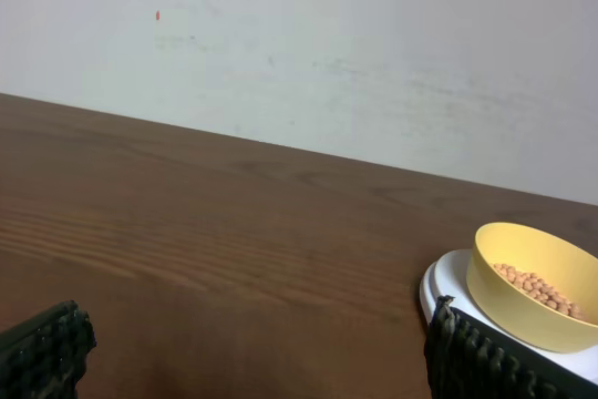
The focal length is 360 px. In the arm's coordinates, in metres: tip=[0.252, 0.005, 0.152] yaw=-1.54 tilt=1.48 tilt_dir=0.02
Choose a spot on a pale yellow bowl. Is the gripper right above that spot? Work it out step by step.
Pale yellow bowl: at (514, 244)
Going straight down, the gripper lands: below the picture
Error right in the picture ~ 0.255 m
Error up in the picture ~ 0.202 m
Picture right, in the arm's axes = (cos(yaw), sin(yaw)) = (cos(-1.54), sin(-1.54)) = (0.031, -1.000)
Picture up, in the arm's axes = (-sin(yaw), cos(yaw)) = (1.000, 0.031)
Move = error right * picture right + error up * picture up = 0.255 * (0.031, -1.000) + 0.202 * (1.000, 0.031) = (0.210, -0.249) m
Target = tip + move = (0.252, 0.005) + (0.210, -0.249) = (0.462, -0.244) m
Distance to move = sqrt(0.210**2 + (-0.249)**2) = 0.326 m
Lined up (within 0.02 m)? 0.326 >= 0.02, so no
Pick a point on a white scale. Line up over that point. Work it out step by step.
White scale: at (587, 364)
Going straight down, the gripper lands: below the picture
Error right in the picture ~ 0.275 m
Error up in the picture ~ 0.107 m
Picture right, in the arm's axes = (cos(yaw), sin(yaw)) = (cos(-1.54), sin(-1.54)) = (0.031, -1.000)
Picture up, in the arm's axes = (-sin(yaw), cos(yaw)) = (1.000, 0.031)
Move = error right * picture right + error up * picture up = 0.275 * (0.031, -1.000) + 0.107 * (1.000, 0.031) = (0.116, -0.272) m
Target = tip + move = (0.252, 0.005) + (0.116, -0.272) = (0.368, -0.267) m
Distance to move = sqrt(0.116**2 + (-0.272)**2) = 0.296 m
Already lined up (within 0.02 m)? 0.296 >= 0.02, so no
